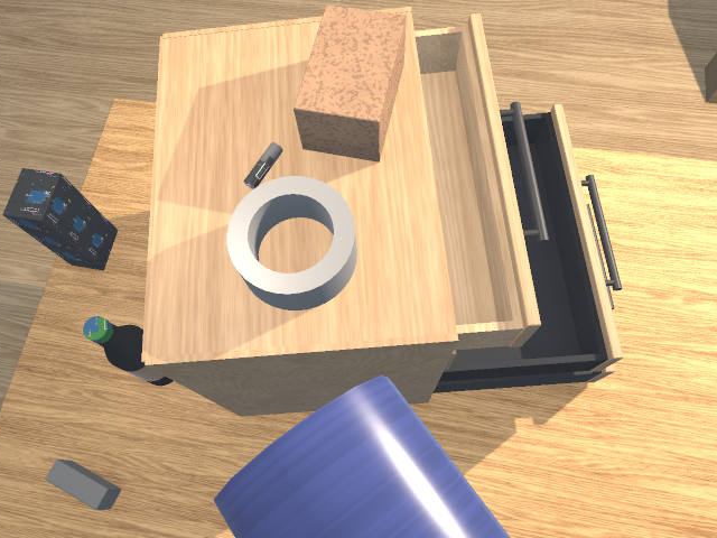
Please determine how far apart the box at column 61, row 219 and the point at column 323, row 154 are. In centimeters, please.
46.3cm
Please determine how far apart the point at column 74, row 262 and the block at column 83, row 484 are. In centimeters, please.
35.8cm
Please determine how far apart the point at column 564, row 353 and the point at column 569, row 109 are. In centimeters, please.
132.6cm
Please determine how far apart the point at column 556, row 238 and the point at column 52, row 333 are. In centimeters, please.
79.7cm
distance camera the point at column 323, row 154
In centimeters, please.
59.4cm
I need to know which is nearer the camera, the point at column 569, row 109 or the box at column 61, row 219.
the box at column 61, row 219
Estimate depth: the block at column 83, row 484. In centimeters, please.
80.4cm
